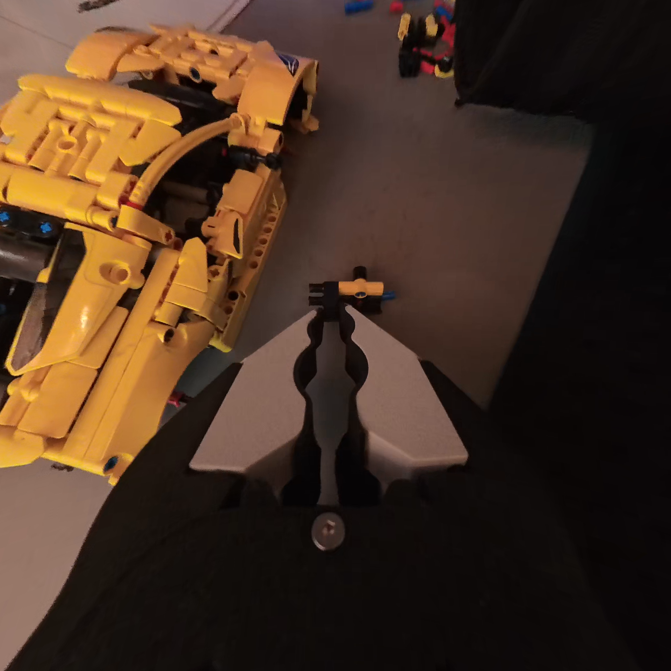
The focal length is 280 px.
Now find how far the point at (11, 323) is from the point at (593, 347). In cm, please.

25.7 centimeters

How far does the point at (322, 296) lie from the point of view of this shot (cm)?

15.2 centimeters

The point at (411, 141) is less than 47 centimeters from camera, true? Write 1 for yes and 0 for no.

1

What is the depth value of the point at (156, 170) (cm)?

10.4 centimeters

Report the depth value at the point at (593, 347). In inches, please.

5.6 inches

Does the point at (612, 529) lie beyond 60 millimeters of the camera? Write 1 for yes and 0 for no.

1

